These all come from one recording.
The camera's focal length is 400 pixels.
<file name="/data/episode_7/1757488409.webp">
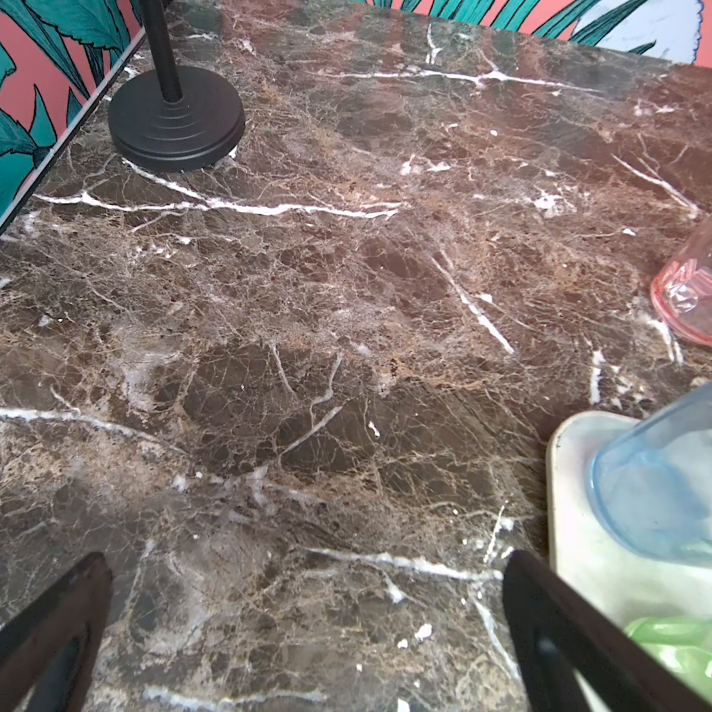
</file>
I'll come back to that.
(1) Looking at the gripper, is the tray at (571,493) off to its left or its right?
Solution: right
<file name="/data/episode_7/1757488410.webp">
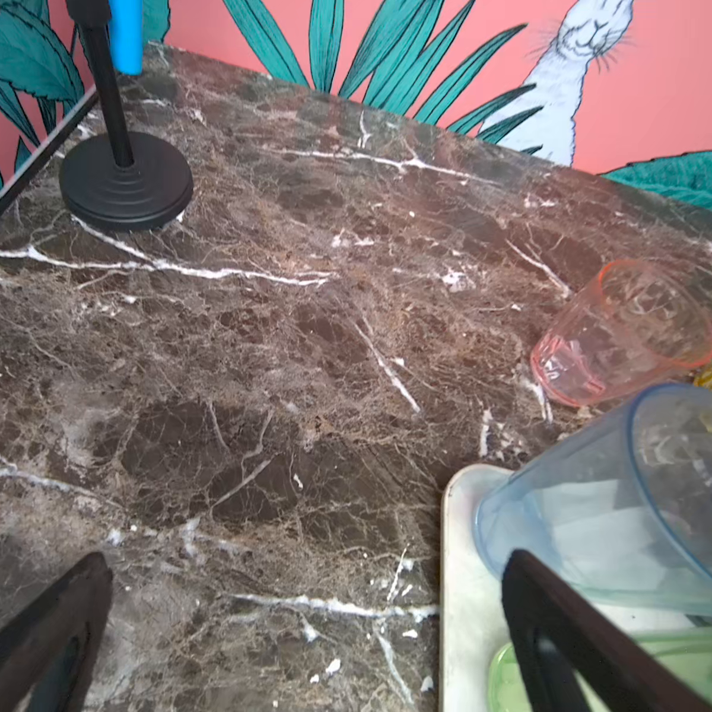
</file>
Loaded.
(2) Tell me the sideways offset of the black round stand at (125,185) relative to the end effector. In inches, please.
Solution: 5.9 left
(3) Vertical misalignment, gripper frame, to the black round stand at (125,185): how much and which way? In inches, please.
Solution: 1.8 up
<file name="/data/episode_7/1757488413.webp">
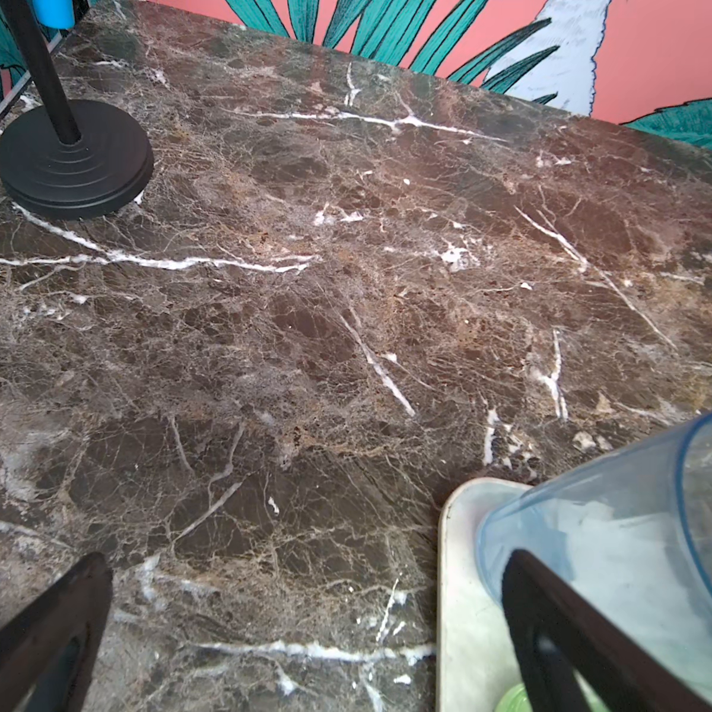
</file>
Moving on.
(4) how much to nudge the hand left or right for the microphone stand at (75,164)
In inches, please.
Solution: 6.6 left
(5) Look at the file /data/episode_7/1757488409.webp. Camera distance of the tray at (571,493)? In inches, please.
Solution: 8.8
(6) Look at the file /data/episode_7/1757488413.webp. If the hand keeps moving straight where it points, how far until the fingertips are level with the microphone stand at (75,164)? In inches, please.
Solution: 10.6
